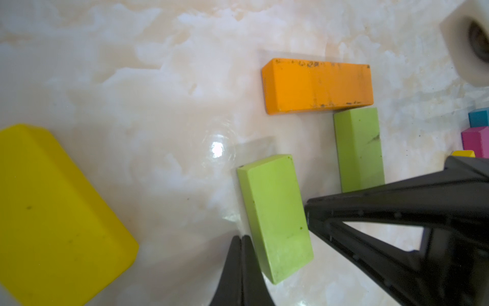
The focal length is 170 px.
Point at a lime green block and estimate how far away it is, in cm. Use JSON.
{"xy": [357, 130], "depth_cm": 11.9}
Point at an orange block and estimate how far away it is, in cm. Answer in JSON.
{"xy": [303, 85], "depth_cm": 10.2}
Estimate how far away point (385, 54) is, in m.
0.159
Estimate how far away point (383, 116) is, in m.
0.155
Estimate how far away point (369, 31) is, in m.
0.151
